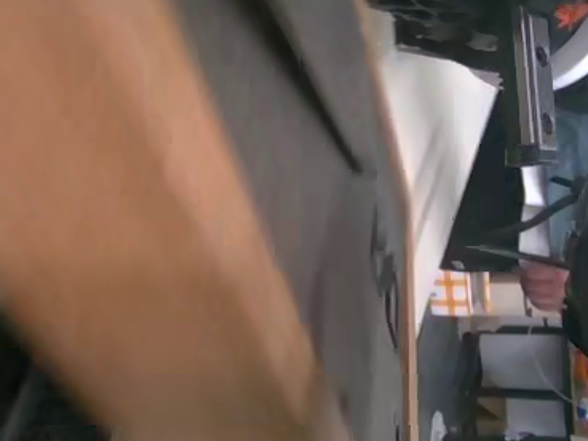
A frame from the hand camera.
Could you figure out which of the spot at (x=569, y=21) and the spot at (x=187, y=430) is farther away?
spot at (x=569, y=21)
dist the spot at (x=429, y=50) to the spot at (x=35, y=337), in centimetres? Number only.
16.6
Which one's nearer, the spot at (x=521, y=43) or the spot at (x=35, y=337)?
spot at (x=35, y=337)
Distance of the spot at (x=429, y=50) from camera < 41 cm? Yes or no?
Yes.
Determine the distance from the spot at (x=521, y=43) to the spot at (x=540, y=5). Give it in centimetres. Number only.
1.1
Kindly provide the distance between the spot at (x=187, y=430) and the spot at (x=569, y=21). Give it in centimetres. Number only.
15.8
